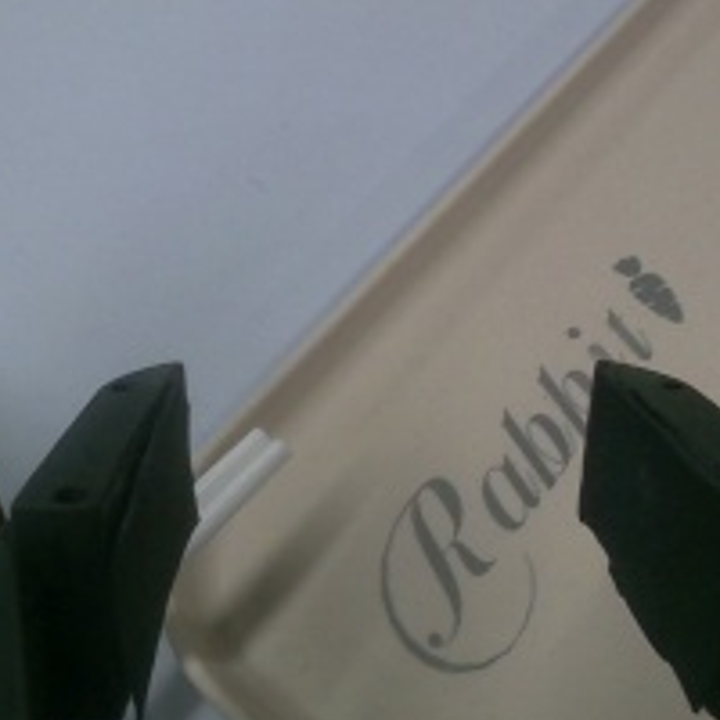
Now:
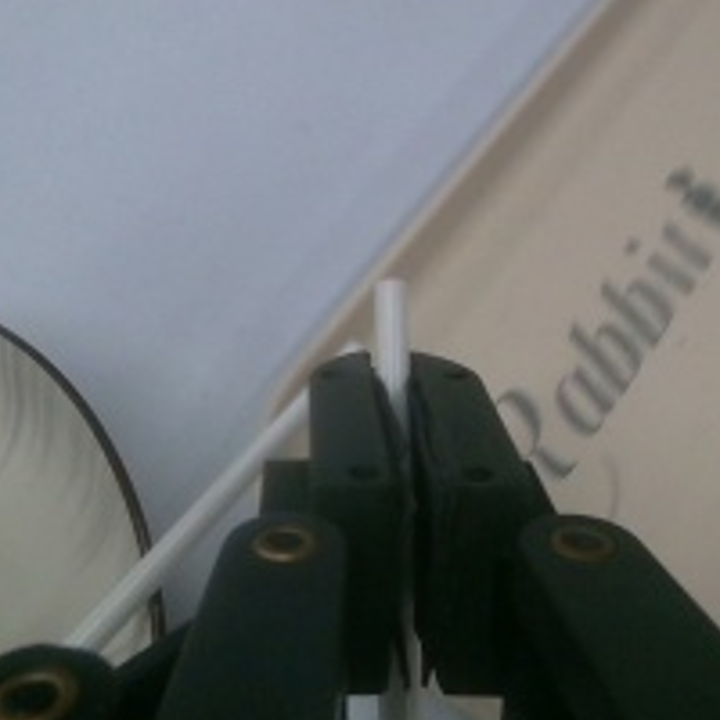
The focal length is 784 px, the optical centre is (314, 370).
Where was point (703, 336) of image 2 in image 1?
hidden
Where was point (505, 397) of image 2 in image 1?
[431, 483]
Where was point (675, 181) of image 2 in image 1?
[622, 268]
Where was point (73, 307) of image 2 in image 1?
[3, 356]
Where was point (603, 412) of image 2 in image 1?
[528, 506]
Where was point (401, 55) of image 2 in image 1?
[362, 116]
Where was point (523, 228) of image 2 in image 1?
[465, 306]
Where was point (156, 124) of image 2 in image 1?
[109, 169]
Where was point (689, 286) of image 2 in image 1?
hidden
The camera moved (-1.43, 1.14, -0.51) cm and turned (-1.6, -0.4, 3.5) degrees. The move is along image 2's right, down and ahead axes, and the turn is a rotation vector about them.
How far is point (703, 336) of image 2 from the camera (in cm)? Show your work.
Match in image 1: hidden, so can't triangulate
Depth ≈ 16.4 cm
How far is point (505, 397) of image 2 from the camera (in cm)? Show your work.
Match in image 1: (431, 483)
Lens distortion: small
With the camera's turn undone = (431, 483) rotated by (1.6, 0.4, -3.5) degrees = (442, 453)
Disparity in x = 442 - 505 = -63 px
Pixels from centre = 442 - 314 = 128 px
Depth = (focal length × move right - pixels from centre × move ahead) / disparity = (784 × (-1.43) - 128 × (-0.51)) / (-63) = (-1121.12 - (-65.28)) / (-63) = -1055.84 / (-63) = 16.8 cm
